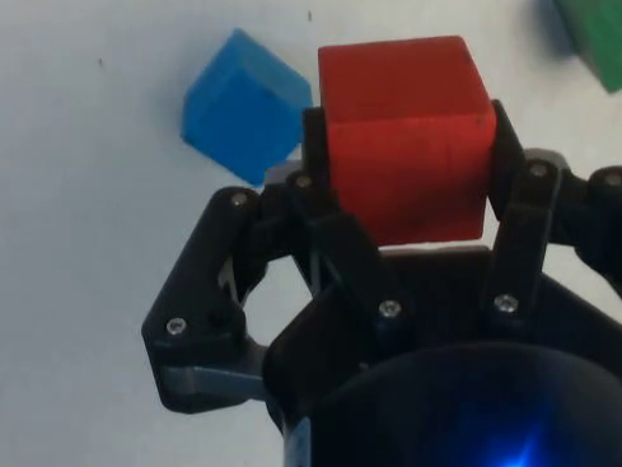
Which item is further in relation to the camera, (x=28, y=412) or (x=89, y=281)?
(x=28, y=412)

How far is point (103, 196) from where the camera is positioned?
0.464m

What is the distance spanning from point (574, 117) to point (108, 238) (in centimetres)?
28.8

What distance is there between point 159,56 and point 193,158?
64mm

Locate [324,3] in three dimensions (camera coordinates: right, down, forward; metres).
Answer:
(0.007, -0.118, 0.401)

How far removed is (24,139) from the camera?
0.438 meters

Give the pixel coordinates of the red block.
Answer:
(405, 134)

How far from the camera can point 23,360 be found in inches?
21.29

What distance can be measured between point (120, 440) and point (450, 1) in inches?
15.96

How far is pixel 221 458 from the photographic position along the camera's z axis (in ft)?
2.022

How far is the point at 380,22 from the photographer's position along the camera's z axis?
0.408m

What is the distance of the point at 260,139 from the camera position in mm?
391

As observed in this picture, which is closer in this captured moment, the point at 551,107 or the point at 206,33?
the point at 206,33

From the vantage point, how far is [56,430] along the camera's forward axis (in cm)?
58.7

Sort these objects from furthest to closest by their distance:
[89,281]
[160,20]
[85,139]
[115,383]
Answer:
[115,383] > [89,281] > [85,139] > [160,20]

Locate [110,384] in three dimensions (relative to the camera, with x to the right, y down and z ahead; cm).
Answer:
(-14.6, 11.0, 56.0)

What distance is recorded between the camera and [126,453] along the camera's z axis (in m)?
0.606

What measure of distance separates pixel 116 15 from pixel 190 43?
0.129 ft
